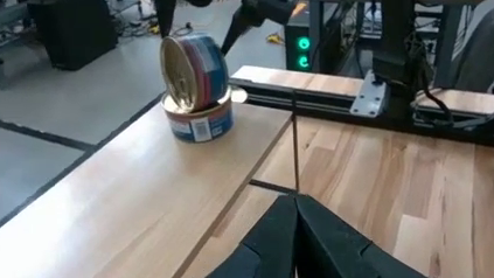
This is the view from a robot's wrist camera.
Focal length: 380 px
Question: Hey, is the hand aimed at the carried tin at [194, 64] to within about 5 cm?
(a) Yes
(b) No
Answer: b

